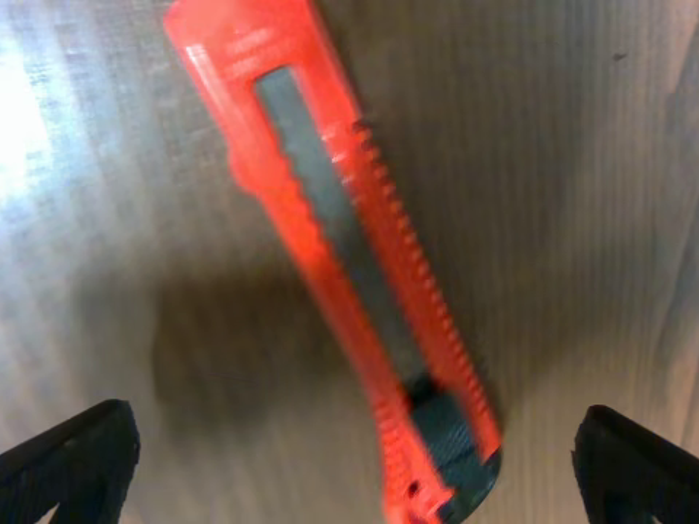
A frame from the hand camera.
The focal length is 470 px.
<question>Gripper needs to go left or right to reach the red utility knife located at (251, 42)? Tell me briefly.</question>
<answer>Going by the photo, left.</answer>
<question>remaining fingertip advance to the red utility knife? Tell me briefly.</question>
<answer>Approximately 2.0 centimeters.</answer>
